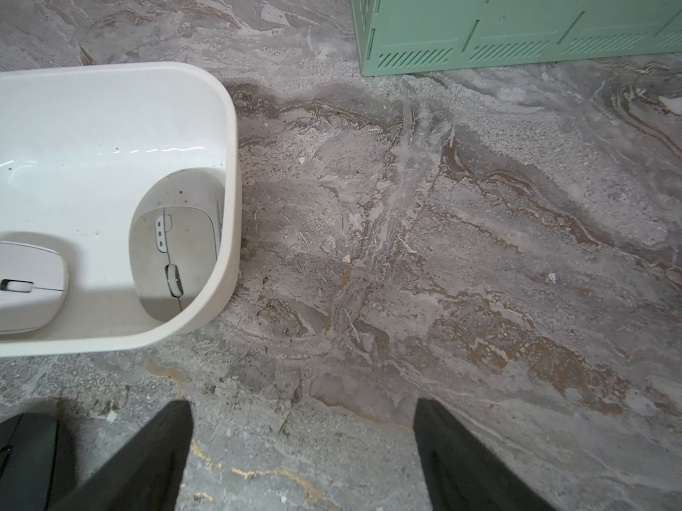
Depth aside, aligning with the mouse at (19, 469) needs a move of 16 centimeters to the left and 9 centimeters down.
